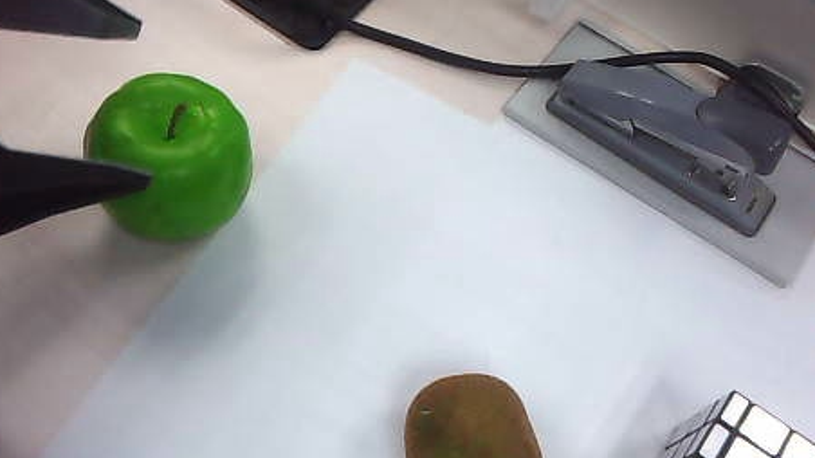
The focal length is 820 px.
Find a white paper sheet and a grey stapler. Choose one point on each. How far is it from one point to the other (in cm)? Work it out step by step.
White paper sheet: pixel (413, 246), depth ≈ 44.1 cm
Grey stapler: pixel (705, 146), depth ≈ 43.6 cm
Gap across the image ≈ 16.3 cm
Depth gap = 44.1 - 43.6 = 0.5 cm
Total distance = √(gap across the image² + depth gap²) = √(16.3² + 0.5²) = 16.3 cm
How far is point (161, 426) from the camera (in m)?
0.387
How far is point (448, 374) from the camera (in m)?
0.409
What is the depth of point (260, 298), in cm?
42.1
